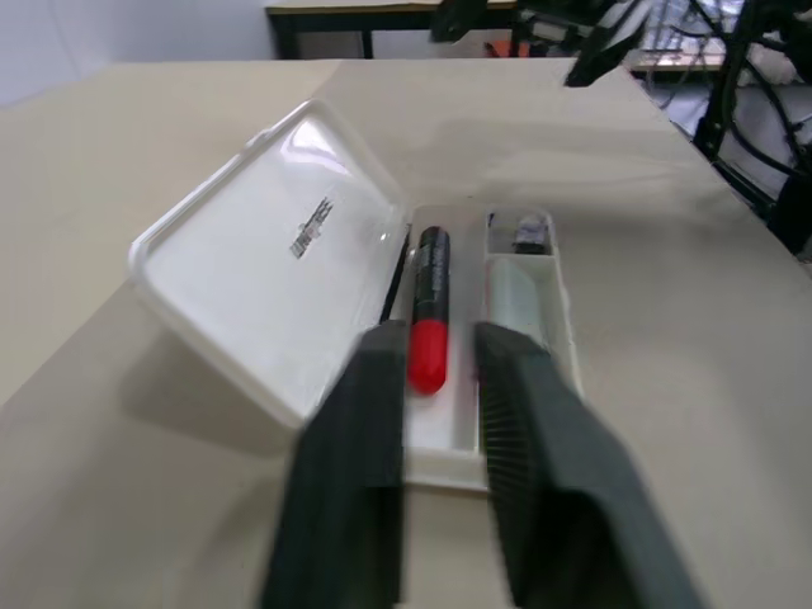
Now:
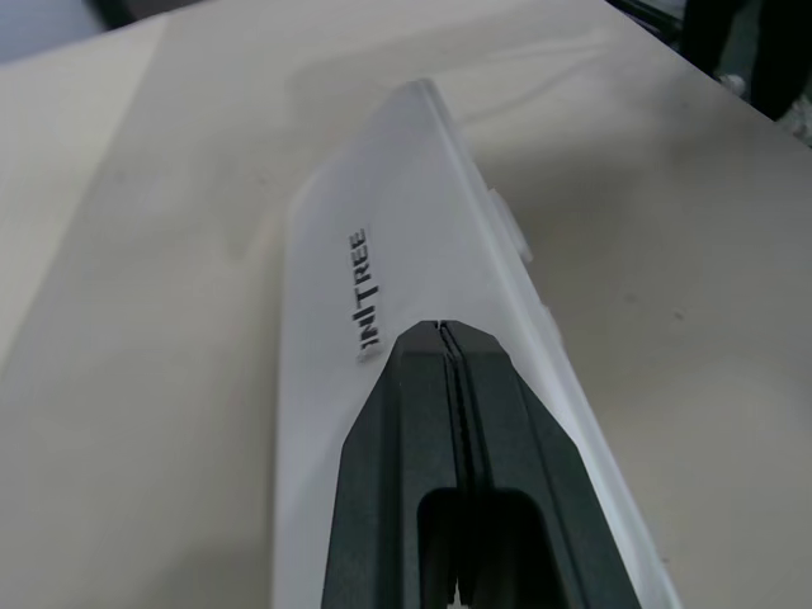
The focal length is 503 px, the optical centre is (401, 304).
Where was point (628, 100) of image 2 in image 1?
[678, 201]
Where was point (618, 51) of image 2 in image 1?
[684, 170]
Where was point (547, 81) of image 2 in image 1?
[622, 174]
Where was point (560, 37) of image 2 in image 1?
[643, 149]
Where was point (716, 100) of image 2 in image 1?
[744, 219]
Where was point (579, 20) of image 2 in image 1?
[662, 143]
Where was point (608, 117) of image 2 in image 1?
[659, 206]
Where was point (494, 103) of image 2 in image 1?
[577, 176]
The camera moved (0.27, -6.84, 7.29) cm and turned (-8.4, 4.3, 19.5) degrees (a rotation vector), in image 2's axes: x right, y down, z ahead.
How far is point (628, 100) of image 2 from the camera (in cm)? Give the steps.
Same point in image 1: (678, 201)
Lens distortion: small
With the camera's turn undone = (678, 201) rotated by (8.4, -4.3, -19.5) degrees = (582, 44)
Disparity in y = 44 - 100 = -56 px
Pixels from centre = 44 - 304 = -260 px
Depth = (focal length · move down - pixels from centre · move ahead) / disparity = (503 · (-6.84) - (-260) · 7.29) / (-56) = (-3440.52 - (-1895.4)) / (-56) = -1545.12 / (-56) = 27.6 cm
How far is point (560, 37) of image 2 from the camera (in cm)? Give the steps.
Same point in image 1: (643, 149)
Lens distortion: small
With the camera's turn undone = (643, 149) rotated by (8.4, -4.3, -19.5) degrees = (534, 1)
Disparity in y = 1 - 37 = -36 px
Pixels from centre = 1 - 304 = -303 px
Depth = (focal length · move down - pixels from centre · move ahead) / disparity = (503 · (-6.84) - (-303) · 7.29) / (-36) = (-3440.52 - (-2208.87)) / (-36) = -1231.65 / (-36) = 34.2 cm
